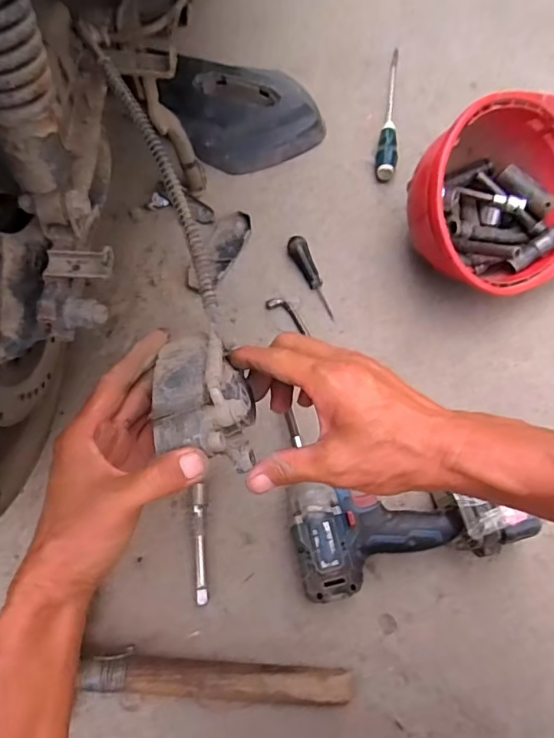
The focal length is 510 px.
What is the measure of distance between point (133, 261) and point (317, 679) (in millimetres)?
541

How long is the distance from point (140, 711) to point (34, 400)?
0.326 meters

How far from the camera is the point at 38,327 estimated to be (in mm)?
383

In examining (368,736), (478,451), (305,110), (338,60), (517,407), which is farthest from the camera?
(338,60)

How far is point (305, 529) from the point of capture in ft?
1.681

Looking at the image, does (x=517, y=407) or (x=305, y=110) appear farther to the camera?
(x=305, y=110)

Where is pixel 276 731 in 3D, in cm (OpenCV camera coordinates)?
(0.0, 35.5, 49.6)

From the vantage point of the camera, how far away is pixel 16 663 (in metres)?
0.289

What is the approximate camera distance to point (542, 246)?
2.093 feet

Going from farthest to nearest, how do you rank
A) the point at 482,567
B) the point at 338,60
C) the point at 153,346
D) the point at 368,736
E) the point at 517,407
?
the point at 338,60 > the point at 517,407 > the point at 482,567 > the point at 368,736 > the point at 153,346

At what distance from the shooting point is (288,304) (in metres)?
0.655

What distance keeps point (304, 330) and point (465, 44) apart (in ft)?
2.059

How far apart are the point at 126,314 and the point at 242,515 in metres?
0.296

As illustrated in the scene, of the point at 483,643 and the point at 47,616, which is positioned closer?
the point at 47,616

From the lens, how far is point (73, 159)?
0.414 m

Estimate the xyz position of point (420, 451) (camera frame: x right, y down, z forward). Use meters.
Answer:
(0.084, 0.048, 0.298)

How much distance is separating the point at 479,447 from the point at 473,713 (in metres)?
0.374

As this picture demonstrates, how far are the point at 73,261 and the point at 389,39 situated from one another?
2.507ft

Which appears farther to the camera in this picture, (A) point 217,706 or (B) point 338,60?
(B) point 338,60

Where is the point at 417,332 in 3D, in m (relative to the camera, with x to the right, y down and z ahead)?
(0.182, -0.047, 0.659)

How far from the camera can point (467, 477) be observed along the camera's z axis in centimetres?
29.0

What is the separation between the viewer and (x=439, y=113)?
31.45 inches

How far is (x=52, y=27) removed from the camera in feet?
1.211
